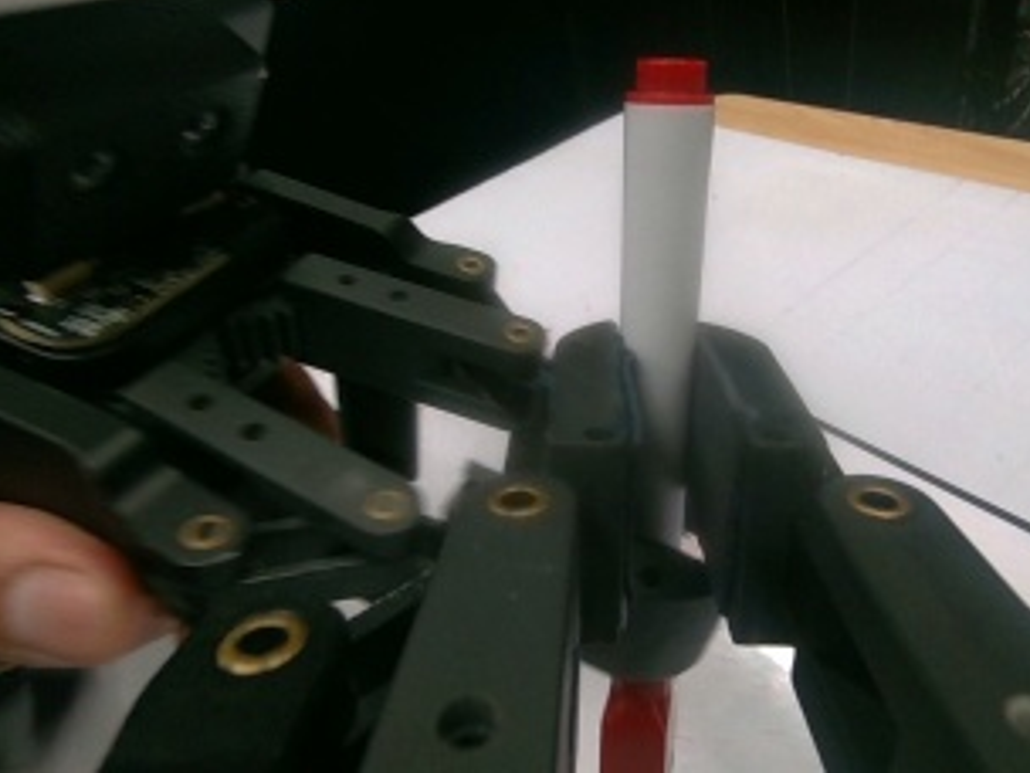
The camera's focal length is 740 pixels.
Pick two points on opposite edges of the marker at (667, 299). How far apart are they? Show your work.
True size: about 1.0 cm
Edge pixels: (620, 298), (698, 300)
Size in the image = sqrt((698 - 620)^2 + (300 - 298)^2) = 78 px
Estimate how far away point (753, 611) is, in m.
0.08
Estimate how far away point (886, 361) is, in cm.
29.8
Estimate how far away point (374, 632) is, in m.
0.07
